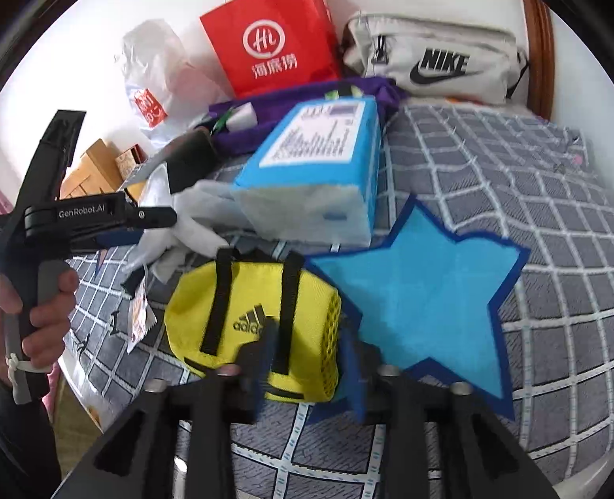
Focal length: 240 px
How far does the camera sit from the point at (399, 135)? Depth: 25.3 cm.
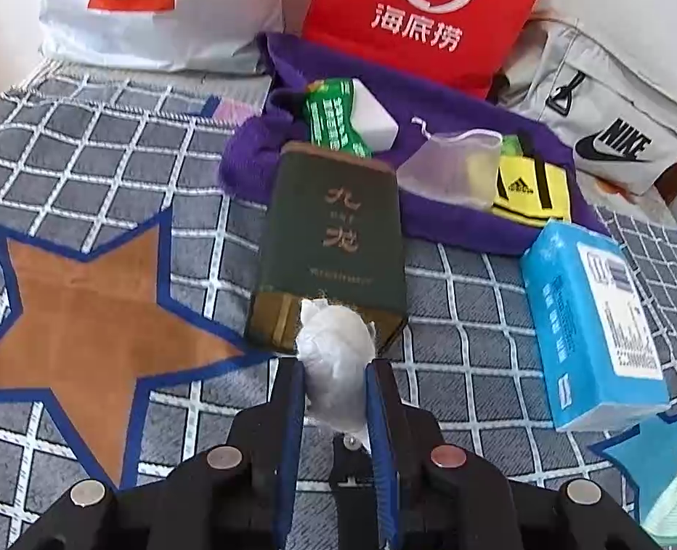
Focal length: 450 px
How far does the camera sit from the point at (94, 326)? Depth: 22.7 cm.
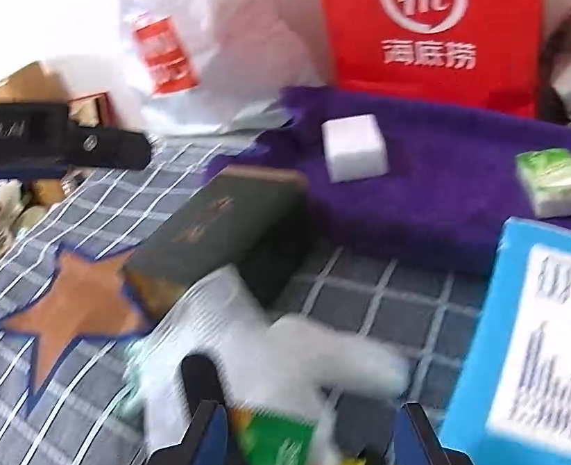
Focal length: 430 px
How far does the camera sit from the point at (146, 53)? Depth: 46.4 cm.
